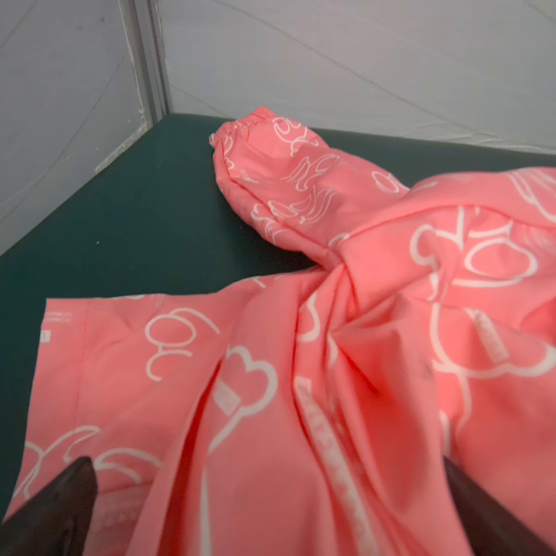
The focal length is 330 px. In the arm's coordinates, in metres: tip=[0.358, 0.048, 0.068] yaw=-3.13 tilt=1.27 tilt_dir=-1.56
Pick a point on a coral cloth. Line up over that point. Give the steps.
Coral cloth: at (551, 299)
Spot straight below the gripper: (259, 541)
Offset right in the picture ≈ 0.113 m
Offset up in the picture ≈ 0.057 m
Picture right, in the arm's axes = (cos(yaw), sin(yaw)) = (cos(-3.13), sin(-3.13)) = (-1.000, -0.012)
Picture up, in the arm's axes = (-sin(yaw), cos(yaw)) = (0.012, -1.000)
Move = offset right × picture right + offset up × picture up = 0.113 × (-1.000, -0.012) + 0.057 × (0.012, -1.000) = (-0.112, -0.058) m
Target = tip + move = (0.358, 0.048) + (-0.112, -0.058) = (0.246, -0.010) m
Distance to move = √((-0.112)² + (-0.058)²) = 0.126 m
Lined up to begin with (within 0.02 m)? 0.126 ≥ 0.02, so no
